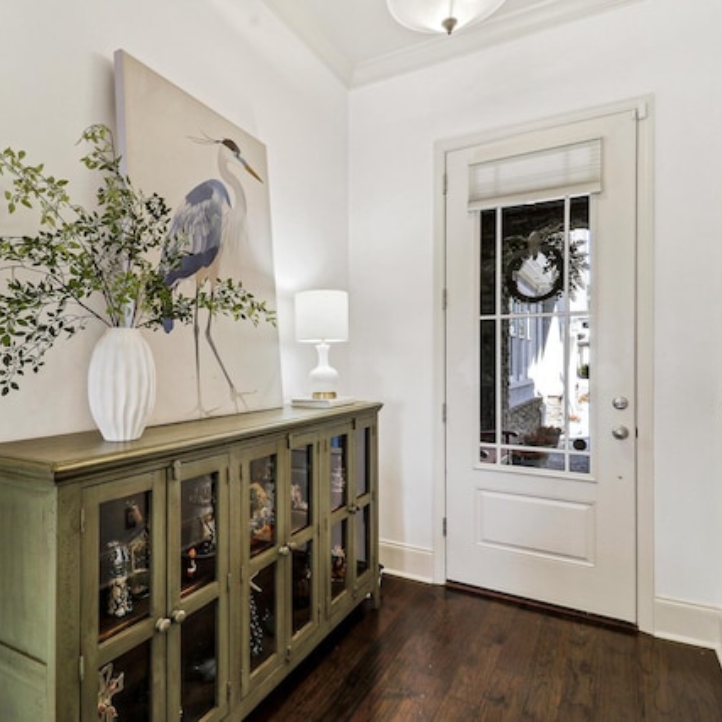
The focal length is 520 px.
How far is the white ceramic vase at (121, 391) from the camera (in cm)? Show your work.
Endpoints: (121, 327), (121, 442)
Real span: about 31.8 cm
Span in the image = 442 - 327 = 115 px
Distance = focal length * real span / span in the image = 520 * 31.8 / 115 = 143.8 cm
